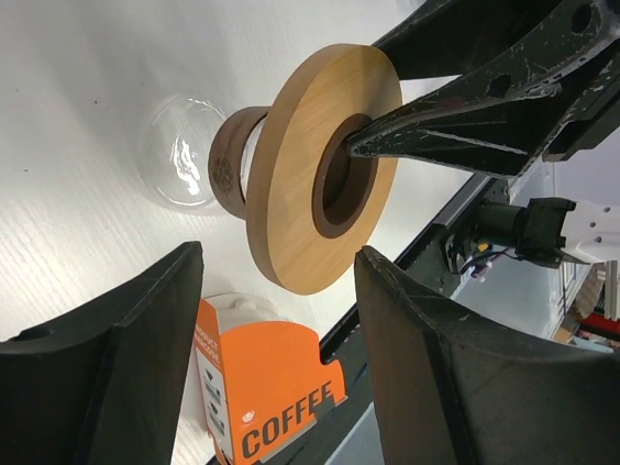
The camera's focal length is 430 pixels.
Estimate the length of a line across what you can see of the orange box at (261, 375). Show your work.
Physical size ≈ 12.4 cm
Edges: (202, 385), (339, 364)
Size in the image = √((339 - 202)² + (385 - 364)²) = 139 px
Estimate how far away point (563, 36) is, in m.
0.125
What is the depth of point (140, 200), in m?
0.303
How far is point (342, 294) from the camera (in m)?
0.475
